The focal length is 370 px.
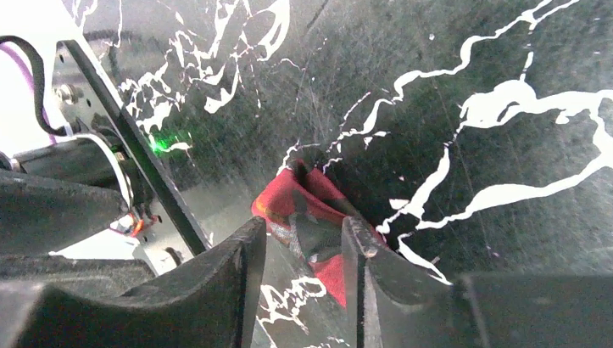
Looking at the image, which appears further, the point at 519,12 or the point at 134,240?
the point at 134,240

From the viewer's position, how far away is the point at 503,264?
119 mm

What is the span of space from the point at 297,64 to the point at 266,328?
0.162 meters

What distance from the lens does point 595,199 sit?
0.097 metres

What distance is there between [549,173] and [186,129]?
0.178 metres

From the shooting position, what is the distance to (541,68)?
9.6 cm

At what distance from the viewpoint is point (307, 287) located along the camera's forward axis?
18.9 cm

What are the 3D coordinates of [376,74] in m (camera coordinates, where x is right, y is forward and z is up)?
(0.024, 0.127, 0.035)

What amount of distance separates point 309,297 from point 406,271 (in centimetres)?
11.4

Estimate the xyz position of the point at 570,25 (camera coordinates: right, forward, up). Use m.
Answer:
(0.066, 0.089, 0.037)

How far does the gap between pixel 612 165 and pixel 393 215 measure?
70mm

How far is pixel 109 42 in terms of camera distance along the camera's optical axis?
23.5 centimetres

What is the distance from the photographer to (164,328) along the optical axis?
0.054m

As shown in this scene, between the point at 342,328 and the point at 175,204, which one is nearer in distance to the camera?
the point at 342,328

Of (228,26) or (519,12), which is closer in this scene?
(519,12)

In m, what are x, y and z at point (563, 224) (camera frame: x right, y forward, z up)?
(0.076, 0.104, -0.015)

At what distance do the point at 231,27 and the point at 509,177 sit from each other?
0.128 metres

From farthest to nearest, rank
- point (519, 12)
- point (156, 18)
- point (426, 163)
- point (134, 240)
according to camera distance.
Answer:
point (134, 240) → point (156, 18) → point (426, 163) → point (519, 12)

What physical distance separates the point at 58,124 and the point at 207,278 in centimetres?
29.7

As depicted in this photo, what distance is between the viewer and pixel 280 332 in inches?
8.64

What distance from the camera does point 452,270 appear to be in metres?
0.132

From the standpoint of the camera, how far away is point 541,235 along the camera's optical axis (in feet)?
0.357

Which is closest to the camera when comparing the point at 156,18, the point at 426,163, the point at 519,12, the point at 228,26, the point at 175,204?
the point at 519,12
